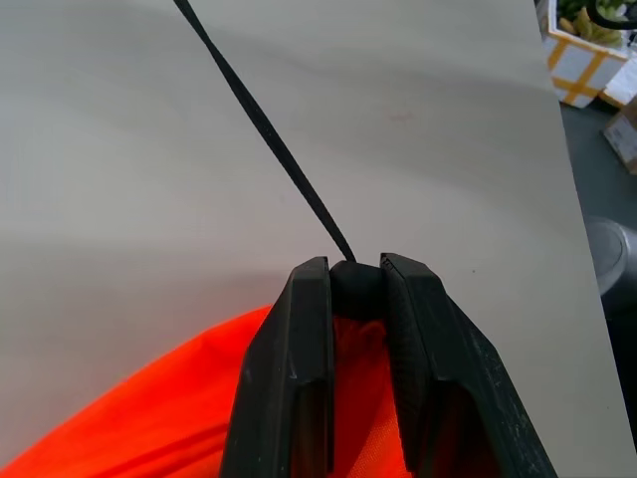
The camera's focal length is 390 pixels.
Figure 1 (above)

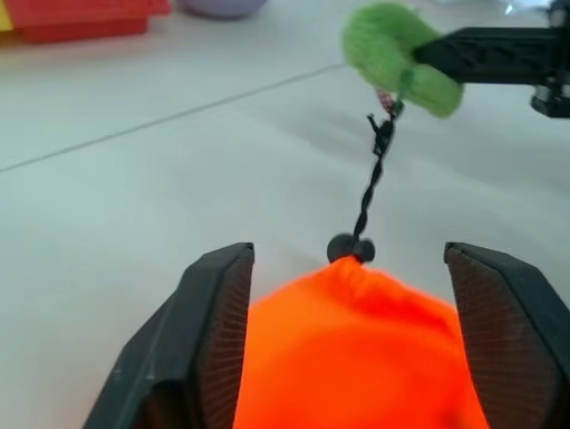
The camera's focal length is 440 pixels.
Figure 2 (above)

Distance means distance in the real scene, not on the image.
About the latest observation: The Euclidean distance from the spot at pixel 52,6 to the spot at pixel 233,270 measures 358 millimetres.
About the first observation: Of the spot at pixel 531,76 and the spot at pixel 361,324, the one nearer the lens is the spot at pixel 361,324.
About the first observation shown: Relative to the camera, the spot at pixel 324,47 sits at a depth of 233 millimetres.
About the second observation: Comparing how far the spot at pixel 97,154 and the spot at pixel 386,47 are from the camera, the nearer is the spot at pixel 386,47.
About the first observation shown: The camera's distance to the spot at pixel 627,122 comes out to 1057 millimetres.
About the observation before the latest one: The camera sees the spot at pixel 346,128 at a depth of 199 millimetres.
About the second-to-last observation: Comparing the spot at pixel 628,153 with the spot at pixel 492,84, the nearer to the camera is the spot at pixel 492,84.
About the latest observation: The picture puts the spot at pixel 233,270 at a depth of 82 millimetres.
